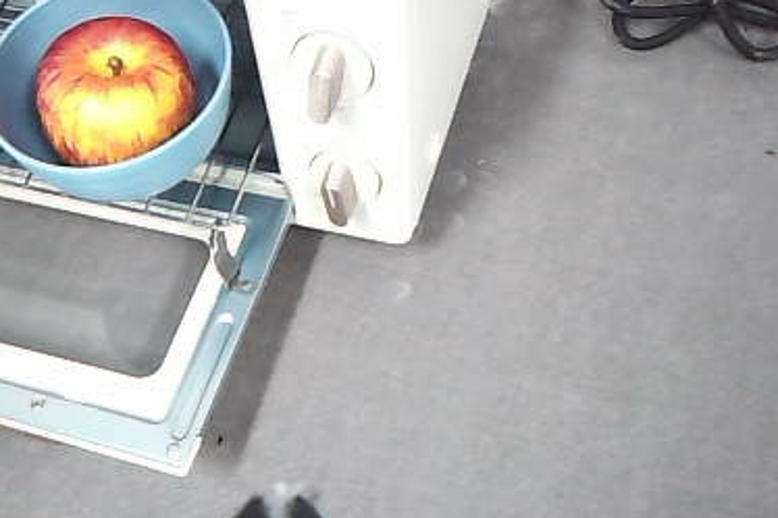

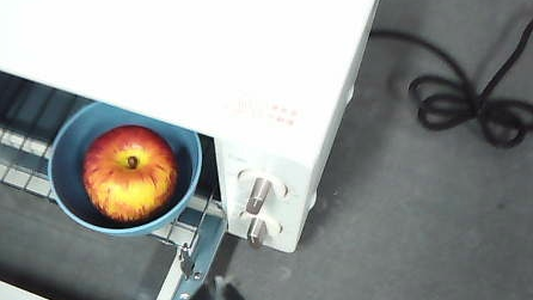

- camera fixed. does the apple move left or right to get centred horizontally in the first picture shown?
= right
